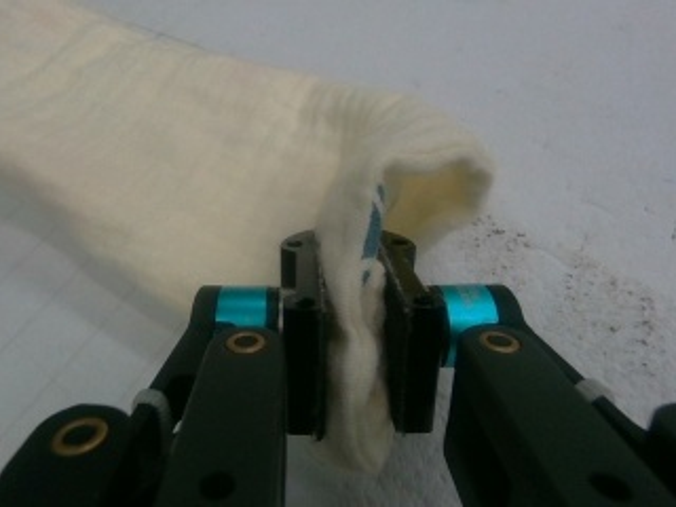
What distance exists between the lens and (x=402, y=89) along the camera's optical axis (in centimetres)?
15.1

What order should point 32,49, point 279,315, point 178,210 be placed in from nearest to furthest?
point 279,315 < point 178,210 < point 32,49

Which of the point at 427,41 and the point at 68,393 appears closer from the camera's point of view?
the point at 68,393

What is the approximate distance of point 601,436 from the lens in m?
0.05

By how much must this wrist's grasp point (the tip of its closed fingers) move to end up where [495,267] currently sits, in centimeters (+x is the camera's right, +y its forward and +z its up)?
(4.0, 0.4, 0.3)

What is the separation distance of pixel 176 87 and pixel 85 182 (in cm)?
4.1

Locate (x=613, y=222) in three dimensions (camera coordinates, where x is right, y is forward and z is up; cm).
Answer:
(6.8, 12.0, 0.8)

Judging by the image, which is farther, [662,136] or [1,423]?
[662,136]

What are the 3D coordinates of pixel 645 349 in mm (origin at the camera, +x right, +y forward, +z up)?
(65, 104, -21)

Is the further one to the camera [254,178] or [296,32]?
[296,32]

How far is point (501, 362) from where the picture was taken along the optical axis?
0.212ft

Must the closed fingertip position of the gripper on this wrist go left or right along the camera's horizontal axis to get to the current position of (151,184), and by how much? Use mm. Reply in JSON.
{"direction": "left", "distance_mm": 43}

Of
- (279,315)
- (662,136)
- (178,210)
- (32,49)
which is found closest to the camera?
(279,315)

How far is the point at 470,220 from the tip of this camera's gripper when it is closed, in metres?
0.04

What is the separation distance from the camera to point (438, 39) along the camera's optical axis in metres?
0.16

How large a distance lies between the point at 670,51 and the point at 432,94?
71 mm

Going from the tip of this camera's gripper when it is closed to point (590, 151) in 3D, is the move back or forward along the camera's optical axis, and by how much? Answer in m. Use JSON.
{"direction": "forward", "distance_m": 0.019}

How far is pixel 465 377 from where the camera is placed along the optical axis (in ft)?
0.22

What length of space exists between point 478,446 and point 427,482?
0.03 m

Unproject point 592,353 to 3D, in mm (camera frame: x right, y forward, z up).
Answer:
(55, 104, -22)

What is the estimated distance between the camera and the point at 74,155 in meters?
0.12

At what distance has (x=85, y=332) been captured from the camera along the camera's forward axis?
117mm

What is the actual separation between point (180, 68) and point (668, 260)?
0.14 metres

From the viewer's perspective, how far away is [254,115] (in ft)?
0.38

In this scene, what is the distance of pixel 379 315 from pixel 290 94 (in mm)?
66

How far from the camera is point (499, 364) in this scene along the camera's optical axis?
64 mm

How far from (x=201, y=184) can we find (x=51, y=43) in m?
0.10
